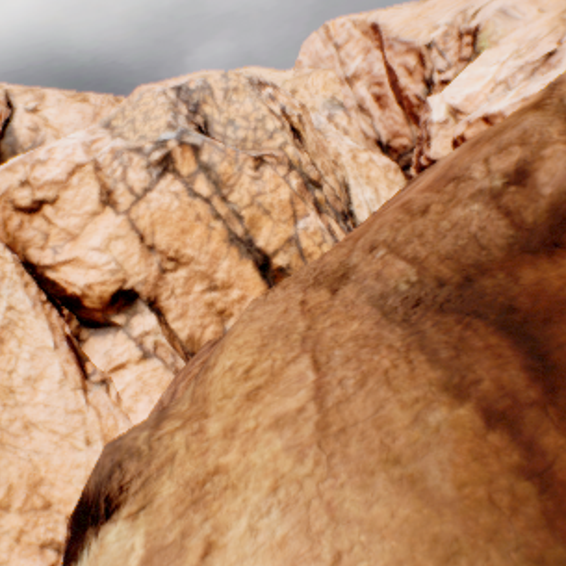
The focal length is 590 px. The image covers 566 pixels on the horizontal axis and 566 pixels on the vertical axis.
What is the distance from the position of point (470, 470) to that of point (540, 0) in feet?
133

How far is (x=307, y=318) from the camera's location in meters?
4.67

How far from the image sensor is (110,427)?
2588 centimetres

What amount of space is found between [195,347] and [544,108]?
27.1 m

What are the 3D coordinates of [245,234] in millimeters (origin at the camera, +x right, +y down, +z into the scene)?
(-2152, -2699, 32451)

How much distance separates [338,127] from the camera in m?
47.4

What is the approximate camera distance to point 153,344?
93.7 feet

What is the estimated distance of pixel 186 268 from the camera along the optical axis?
30986 mm

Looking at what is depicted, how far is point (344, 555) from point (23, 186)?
1192 inches

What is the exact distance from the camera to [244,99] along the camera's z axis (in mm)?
35525

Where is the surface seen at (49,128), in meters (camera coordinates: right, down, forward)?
(-13.89, -9.13, 33.70)

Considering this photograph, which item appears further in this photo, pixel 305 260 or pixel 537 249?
pixel 305 260

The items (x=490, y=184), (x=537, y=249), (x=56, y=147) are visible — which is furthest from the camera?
(x=56, y=147)

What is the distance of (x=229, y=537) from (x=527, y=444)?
1467mm

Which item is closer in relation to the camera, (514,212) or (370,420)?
(370,420)

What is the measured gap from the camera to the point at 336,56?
49.6 m

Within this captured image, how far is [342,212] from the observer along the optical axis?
3872 cm

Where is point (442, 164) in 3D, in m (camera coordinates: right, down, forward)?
(1.76, -1.35, 6.81)

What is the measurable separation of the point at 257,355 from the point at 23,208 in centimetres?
2841

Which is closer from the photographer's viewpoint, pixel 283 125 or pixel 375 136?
pixel 283 125

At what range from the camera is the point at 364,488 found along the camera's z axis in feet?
9.34

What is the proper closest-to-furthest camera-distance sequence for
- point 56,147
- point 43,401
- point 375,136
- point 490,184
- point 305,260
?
point 490,184 → point 43,401 → point 56,147 → point 305,260 → point 375,136

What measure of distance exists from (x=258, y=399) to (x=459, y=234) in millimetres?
2341
